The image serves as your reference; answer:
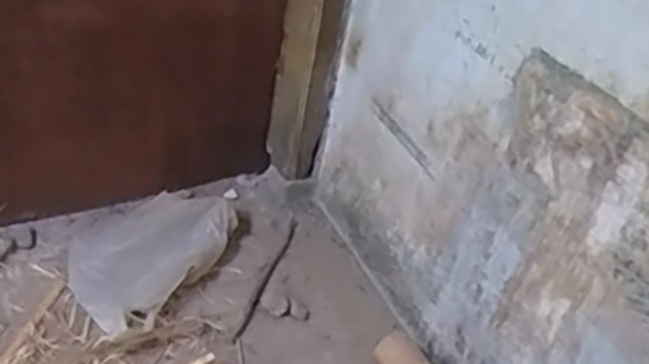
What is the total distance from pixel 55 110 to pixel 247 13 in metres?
0.38

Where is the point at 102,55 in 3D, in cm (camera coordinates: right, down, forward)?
(-37.8, -21.6, 128.6)

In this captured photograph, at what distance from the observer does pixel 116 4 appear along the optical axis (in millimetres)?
1244

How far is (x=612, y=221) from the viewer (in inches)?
35.90

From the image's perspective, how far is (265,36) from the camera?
1.42 metres

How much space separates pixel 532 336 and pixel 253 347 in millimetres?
451

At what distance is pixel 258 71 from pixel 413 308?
525 millimetres

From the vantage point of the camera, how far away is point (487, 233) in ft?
3.67

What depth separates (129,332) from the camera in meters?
1.24

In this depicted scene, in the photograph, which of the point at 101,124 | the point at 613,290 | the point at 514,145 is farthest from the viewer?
the point at 101,124

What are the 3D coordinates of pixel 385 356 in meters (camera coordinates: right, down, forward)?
(0.096, 0.277, 1.258)

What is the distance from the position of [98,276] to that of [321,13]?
0.58 metres

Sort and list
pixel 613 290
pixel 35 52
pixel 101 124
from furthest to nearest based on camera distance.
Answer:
pixel 101 124, pixel 35 52, pixel 613 290

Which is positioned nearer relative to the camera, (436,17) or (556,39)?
(556,39)

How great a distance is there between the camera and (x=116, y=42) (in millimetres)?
1282

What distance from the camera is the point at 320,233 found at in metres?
1.54

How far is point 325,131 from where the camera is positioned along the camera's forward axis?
1484 millimetres

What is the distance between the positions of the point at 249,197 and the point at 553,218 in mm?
725

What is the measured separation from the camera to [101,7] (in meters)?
1.23

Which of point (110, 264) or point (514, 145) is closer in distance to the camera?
point (514, 145)

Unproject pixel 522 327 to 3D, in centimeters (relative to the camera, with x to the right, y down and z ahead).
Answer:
(26.7, 19.7, 109.3)

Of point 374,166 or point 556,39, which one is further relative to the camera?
point 374,166

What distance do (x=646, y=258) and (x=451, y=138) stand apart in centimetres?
34.0
